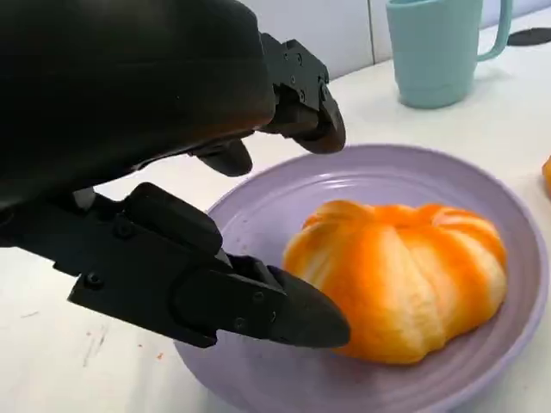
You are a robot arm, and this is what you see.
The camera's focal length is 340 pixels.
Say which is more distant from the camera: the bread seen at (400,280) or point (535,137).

point (535,137)

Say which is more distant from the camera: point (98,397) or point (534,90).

point (534,90)

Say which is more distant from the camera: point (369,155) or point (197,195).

point (197,195)

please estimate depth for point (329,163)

250 mm

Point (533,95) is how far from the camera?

269 mm

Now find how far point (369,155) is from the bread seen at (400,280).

131 mm

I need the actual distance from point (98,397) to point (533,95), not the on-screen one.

370 mm

